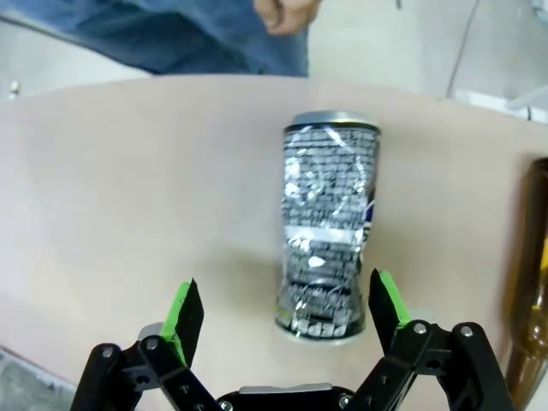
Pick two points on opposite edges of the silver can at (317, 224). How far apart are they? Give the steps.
True span ≈ 4.3 cm
Edge pixels: (284, 223), (370, 228)
Apparent span = sqrt((370 - 284)^2 + (228 - 223)^2) = 86 px
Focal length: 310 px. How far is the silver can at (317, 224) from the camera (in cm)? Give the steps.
Distance from the camera = focal length * true span / apparent span = 310 * 4.3 / 86 = 15.5 cm
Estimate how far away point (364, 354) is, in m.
0.191
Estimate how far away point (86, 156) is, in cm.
21.9
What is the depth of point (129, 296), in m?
0.221
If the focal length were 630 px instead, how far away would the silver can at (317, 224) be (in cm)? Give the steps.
Distance from the camera = focal length * true span / apparent span = 630 * 4.3 / 86 = 31.5 cm
